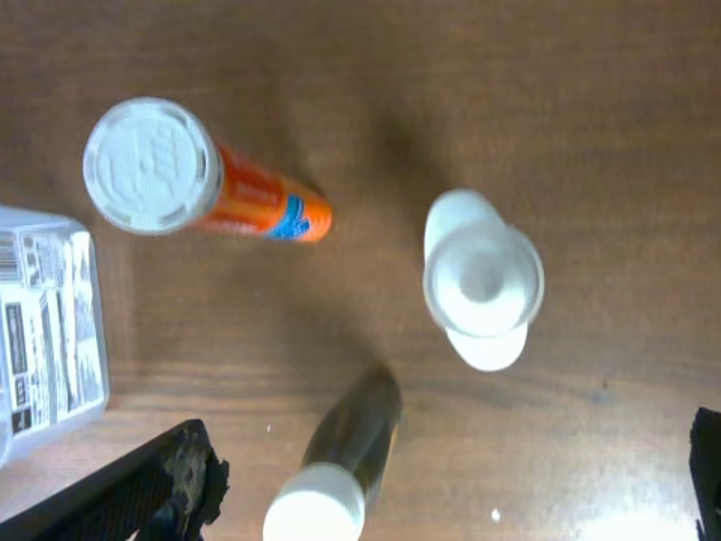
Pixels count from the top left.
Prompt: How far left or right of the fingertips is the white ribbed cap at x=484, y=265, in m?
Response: Right by 0.013 meters.

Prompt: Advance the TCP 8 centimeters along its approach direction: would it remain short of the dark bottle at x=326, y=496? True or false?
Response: False.

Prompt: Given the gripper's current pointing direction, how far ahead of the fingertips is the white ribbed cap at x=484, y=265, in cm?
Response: About 4.0 centimeters.

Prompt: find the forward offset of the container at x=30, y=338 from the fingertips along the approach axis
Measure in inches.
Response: About 4.2 inches.

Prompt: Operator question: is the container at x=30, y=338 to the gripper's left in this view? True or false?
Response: True.

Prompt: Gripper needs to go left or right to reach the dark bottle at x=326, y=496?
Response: Left.

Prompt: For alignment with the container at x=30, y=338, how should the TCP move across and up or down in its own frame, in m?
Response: Left by 0.177 meters / down by 0.045 meters.

